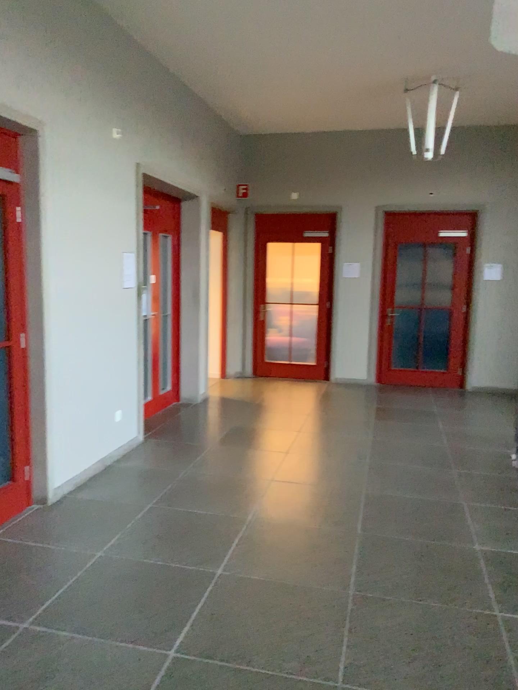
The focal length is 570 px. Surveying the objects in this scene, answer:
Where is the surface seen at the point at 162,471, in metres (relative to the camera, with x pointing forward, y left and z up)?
(4.46, 0.75, -1.04)

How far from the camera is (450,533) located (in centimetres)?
354

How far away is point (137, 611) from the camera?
2.63 metres

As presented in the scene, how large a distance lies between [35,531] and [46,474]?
48 cm

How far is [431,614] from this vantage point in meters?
2.69

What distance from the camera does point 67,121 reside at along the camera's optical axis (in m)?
3.89

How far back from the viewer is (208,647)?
7.94 ft

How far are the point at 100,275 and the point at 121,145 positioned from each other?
1.10 meters

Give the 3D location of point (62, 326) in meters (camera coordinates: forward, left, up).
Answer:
(3.98, 1.36, 0.08)

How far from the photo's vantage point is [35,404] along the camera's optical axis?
146 inches

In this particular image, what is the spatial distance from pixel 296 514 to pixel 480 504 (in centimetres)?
131

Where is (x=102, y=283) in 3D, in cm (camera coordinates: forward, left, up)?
(456, 124, 43)

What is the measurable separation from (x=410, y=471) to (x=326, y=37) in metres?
3.55

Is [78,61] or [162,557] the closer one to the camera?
[162,557]

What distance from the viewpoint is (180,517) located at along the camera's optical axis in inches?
144

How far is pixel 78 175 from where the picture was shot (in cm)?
407

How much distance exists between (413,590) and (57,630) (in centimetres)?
170

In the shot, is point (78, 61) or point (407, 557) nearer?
point (407, 557)

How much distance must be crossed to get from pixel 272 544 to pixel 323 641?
870 mm

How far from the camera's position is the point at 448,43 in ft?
15.0
